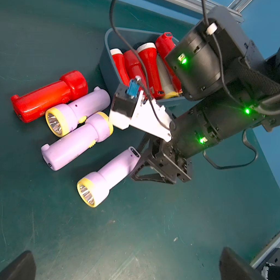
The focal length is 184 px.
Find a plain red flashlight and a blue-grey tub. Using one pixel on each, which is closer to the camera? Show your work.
Plain red flashlight: pixel (50, 96), depth ≈ 29.4 cm
Blue-grey tub: pixel (105, 63), depth ≈ 36.5 cm
Compare the depths: 29.4 < 36.5
Answer: plain red flashlight
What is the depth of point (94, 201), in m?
0.28
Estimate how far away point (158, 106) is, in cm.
24.7
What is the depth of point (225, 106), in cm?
20.7
